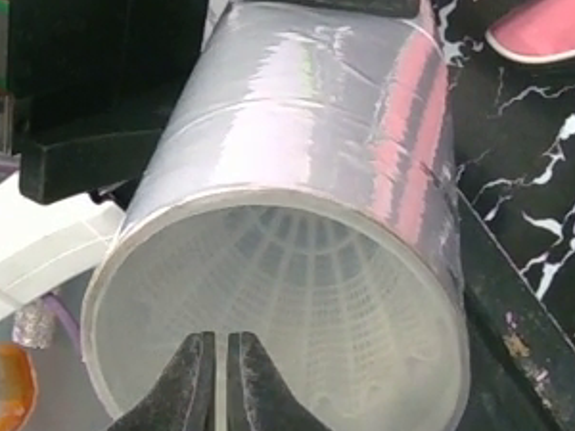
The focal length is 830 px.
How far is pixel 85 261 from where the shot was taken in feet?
1.436

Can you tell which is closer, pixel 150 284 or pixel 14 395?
pixel 150 284

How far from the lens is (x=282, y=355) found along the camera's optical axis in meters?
0.171

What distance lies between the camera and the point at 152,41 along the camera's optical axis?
10.89 inches

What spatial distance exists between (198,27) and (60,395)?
21.22 inches

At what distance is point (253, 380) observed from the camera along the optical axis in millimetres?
115

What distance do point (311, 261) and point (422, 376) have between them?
0.041 meters

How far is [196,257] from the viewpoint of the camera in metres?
0.169

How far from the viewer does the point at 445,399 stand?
145mm

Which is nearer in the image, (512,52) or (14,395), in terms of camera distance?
(512,52)

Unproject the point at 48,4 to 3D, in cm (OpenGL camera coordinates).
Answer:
(-6.9, 6.0, -23.5)

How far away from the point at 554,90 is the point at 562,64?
0.074ft

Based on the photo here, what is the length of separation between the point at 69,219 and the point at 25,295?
2.35 inches

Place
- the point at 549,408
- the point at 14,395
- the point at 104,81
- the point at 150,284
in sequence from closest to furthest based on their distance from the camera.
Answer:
the point at 150,284 < the point at 104,81 < the point at 549,408 < the point at 14,395

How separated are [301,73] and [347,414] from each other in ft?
0.266

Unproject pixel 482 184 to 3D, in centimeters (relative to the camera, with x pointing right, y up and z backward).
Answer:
(9.6, 1.5, -42.1)

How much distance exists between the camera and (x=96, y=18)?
25.2 centimetres

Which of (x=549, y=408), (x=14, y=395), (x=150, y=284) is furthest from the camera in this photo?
(x=14, y=395)

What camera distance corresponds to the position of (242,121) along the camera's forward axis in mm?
172

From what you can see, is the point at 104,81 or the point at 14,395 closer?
the point at 104,81

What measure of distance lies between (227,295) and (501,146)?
0.897 ft

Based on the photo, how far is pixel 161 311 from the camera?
0.529 feet

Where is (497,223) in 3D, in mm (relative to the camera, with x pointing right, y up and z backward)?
(101, -4, -411)
